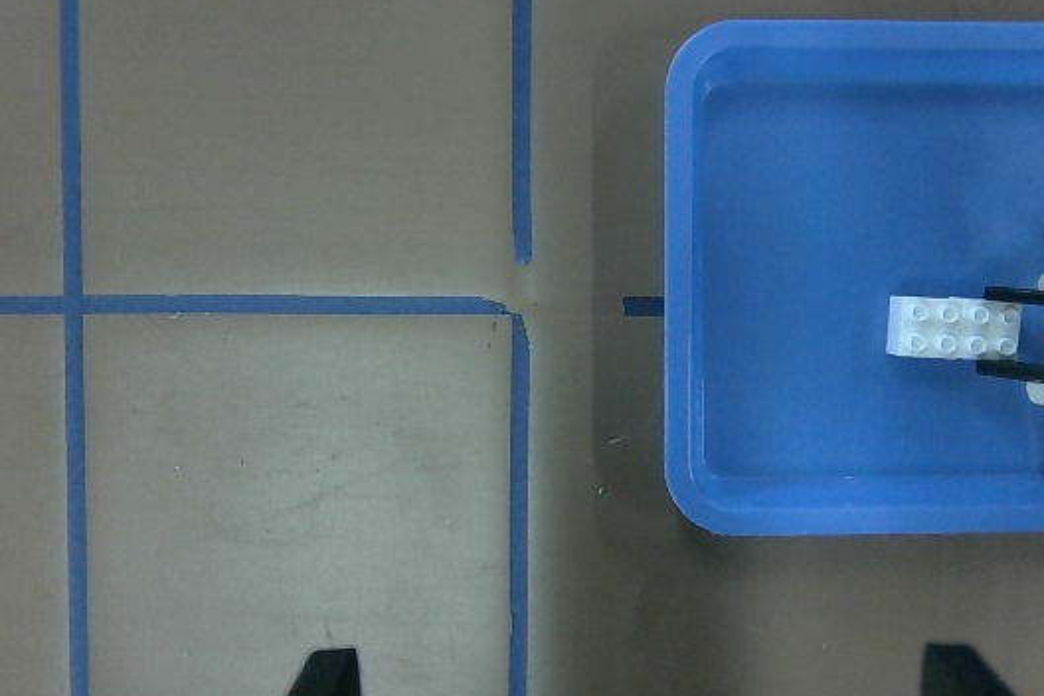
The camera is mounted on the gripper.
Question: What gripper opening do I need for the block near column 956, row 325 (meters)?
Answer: About 0.033 meters, judging by the image.

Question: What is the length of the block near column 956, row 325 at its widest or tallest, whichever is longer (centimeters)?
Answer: Looks like 6.7 centimeters.

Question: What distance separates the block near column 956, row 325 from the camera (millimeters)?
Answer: Maybe 489 millimeters.

